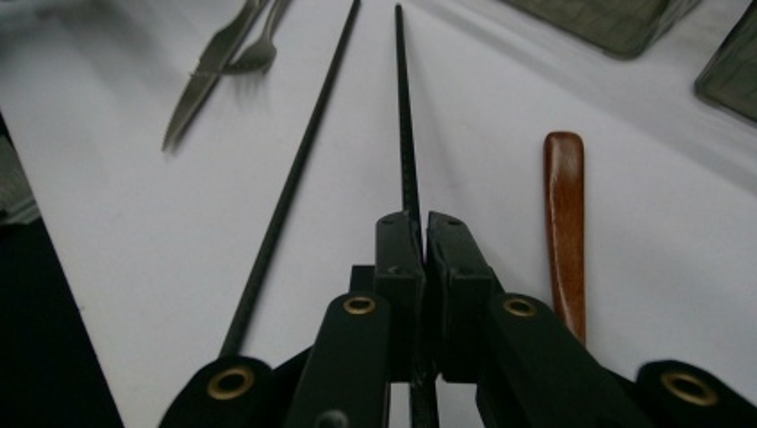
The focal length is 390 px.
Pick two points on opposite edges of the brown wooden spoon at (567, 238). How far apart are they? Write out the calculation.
Actual size ≈ 1.2 cm
Edge pixels: (549, 238), (584, 238)
Size in the image = 584 − 549 = 35 px
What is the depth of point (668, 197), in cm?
15.1
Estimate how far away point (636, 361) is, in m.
0.126
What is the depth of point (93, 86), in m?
0.247
